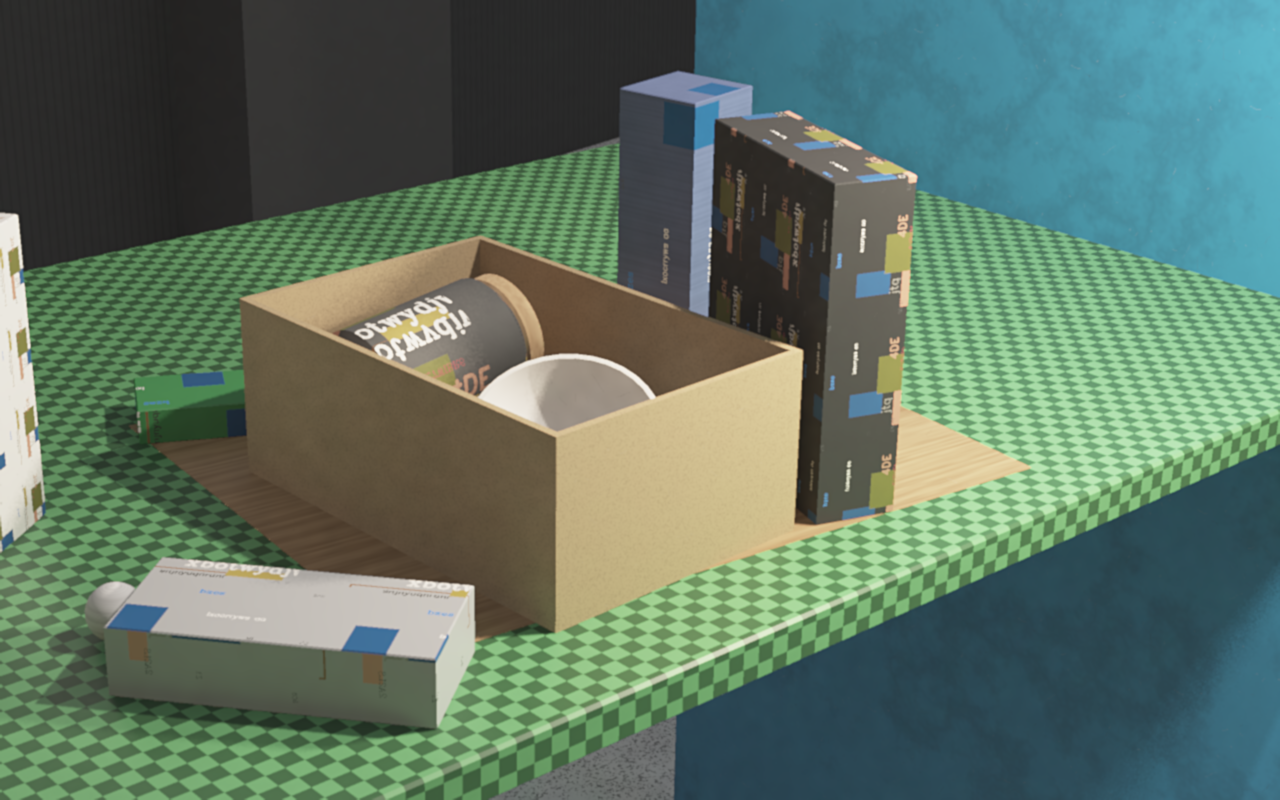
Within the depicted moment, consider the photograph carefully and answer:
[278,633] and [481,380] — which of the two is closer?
[278,633]

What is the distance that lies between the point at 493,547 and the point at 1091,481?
427 millimetres

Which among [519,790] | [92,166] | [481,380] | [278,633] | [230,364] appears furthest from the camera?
[92,166]

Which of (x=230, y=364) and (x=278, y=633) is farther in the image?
(x=230, y=364)

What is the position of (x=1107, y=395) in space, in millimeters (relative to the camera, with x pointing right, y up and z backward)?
(341, 3, -1548)

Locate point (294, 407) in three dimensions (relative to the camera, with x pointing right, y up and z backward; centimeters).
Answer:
(-21.7, -0.5, -133.4)

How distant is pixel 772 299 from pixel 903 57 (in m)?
0.727

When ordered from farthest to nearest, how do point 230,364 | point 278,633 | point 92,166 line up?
point 92,166
point 230,364
point 278,633

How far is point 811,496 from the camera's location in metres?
1.333

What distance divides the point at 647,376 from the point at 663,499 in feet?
0.555

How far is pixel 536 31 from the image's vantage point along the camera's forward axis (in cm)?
518.5

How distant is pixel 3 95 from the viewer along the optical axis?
4.023 metres

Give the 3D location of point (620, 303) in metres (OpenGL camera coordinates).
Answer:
(-0.013, 0.063, -1.383)

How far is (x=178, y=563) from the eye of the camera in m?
1.176

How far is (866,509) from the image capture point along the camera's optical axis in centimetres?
134.4

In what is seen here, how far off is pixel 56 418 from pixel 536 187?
2.161ft

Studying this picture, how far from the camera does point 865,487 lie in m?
1.338

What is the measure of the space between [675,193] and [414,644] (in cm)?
56.5

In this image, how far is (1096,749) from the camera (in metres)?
2.029

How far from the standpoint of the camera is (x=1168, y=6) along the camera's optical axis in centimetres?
177.1

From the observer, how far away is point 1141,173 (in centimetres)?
183.2

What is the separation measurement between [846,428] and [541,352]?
0.693ft
